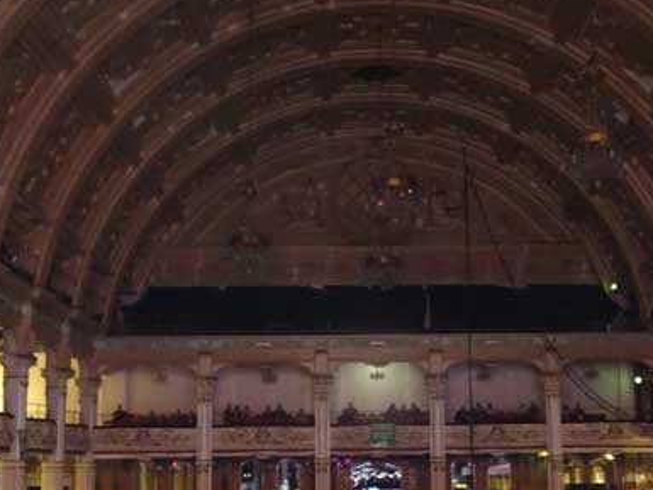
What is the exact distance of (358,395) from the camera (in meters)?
44.7

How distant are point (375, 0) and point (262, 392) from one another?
64.5 feet

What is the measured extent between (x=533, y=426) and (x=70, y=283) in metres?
16.4

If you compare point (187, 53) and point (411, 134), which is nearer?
point (187, 53)

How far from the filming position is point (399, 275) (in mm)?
42227

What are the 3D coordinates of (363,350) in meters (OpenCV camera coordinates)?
(1.31, 3.68, 39.98)

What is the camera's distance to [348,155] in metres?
42.2

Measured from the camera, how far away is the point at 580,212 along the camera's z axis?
40.0m

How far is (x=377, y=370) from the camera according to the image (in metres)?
44.7

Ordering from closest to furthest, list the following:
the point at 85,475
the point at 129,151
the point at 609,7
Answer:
the point at 609,7 < the point at 129,151 < the point at 85,475

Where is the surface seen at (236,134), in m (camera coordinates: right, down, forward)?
(-2.87, -3.53, 36.52)

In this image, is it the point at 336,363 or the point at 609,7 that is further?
the point at 336,363

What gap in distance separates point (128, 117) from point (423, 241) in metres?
16.3

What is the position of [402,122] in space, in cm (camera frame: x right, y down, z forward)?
(268, -430, 3992)

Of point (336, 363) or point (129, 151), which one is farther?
point (336, 363)

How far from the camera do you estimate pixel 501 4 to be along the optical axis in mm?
28689

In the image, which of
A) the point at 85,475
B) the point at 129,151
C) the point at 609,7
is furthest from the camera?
the point at 85,475

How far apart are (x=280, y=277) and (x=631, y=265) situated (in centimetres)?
1294

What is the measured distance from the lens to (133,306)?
138 ft

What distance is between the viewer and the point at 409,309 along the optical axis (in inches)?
1651

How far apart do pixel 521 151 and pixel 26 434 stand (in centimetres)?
1852

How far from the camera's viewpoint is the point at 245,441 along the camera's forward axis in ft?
130

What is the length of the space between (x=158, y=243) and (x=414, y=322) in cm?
973
